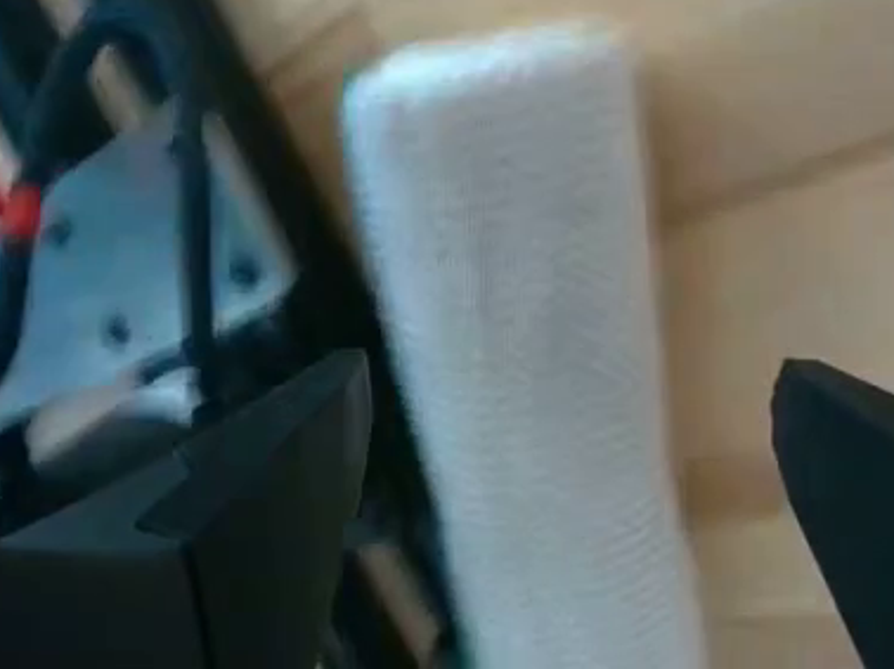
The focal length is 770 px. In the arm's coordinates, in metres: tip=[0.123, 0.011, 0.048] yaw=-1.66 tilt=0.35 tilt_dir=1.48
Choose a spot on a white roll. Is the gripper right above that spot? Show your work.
White roll: at (571, 452)
Where the gripper would land: (645, 253)
Offset right in the picture ≈ -0.006 m
Offset up in the picture ≈ -0.029 m
Picture right, in the arm's axes = (cos(yaw), sin(yaw)) = (cos(-1.66), sin(-1.66)) = (-0.089, -0.996)
Picture up, in the arm's axes = (-sin(yaw), cos(yaw)) = (0.996, -0.089)
Move = offset right × picture right + offset up × picture up = -0.006 × (-0.089, -0.996) + (-0.029) × (0.996, -0.089) = (-0.028, 0.009) m
New position = tip + move = (0.123, 0.011) + (-0.028, 0.009) = (0.095, 0.020) m
Distance to move = √((-0.028)² + 0.009²) = 0.029 m
Lined up (within 0.02 m)? 0.029 ≥ 0.02, so no
